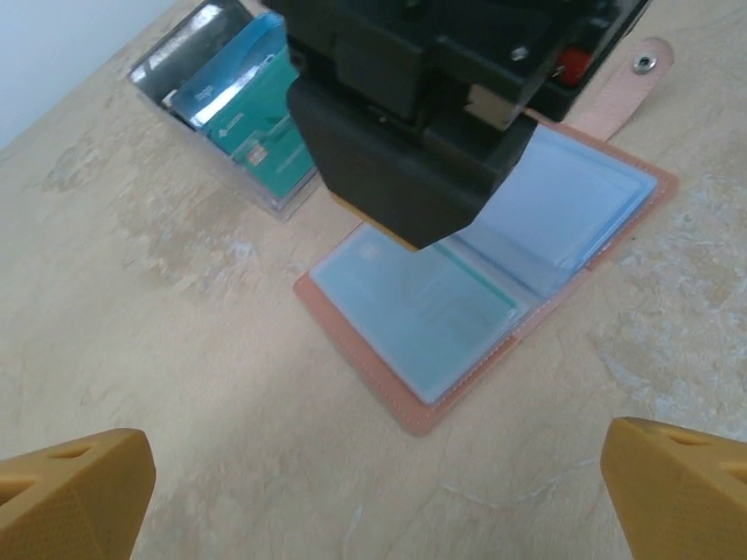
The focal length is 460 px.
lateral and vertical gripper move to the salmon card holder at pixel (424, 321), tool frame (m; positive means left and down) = (-0.023, 0.034)
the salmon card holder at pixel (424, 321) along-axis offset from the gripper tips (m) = 0.104
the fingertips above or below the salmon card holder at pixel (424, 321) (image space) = below
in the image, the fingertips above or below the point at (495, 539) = above
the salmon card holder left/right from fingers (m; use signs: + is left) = -0.023
